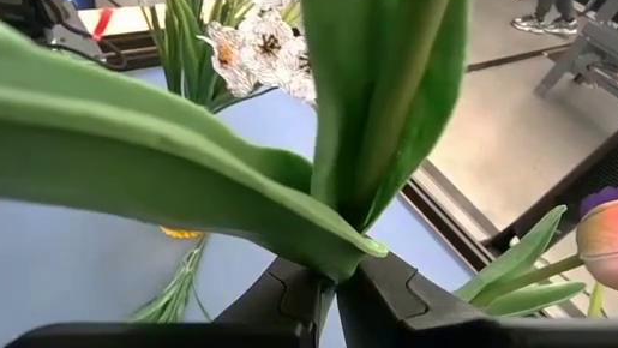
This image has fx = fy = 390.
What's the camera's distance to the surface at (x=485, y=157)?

215.4 centimetres

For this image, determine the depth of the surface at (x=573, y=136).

252.1 centimetres

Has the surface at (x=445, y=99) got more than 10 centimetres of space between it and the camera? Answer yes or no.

No

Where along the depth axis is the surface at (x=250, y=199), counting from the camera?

6.5 centimetres

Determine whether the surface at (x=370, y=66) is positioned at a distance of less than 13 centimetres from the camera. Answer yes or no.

Yes

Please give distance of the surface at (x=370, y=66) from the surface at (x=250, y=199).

3.4 centimetres

